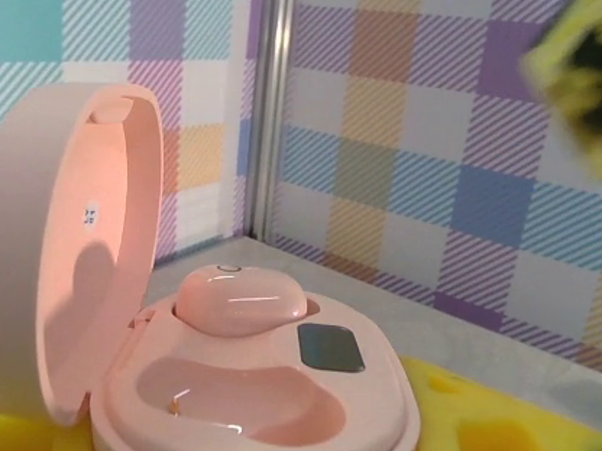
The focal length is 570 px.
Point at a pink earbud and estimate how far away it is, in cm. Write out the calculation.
Location: (223, 299)
Endpoints: (177, 301), (306, 301)
Apparent span = 306 − 177 = 129 px
Physical span ≈ 2.0 cm
Distance from the camera = focal length × physical span / apparent span = 570 × 2.0 / 129 = 8.8 cm
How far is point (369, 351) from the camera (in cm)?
7.8
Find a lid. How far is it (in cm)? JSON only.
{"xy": [75, 275], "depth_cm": 8.4}
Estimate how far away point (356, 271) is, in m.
0.835
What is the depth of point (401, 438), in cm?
6.2
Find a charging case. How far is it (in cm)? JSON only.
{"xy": [220, 432], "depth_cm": 5.7}
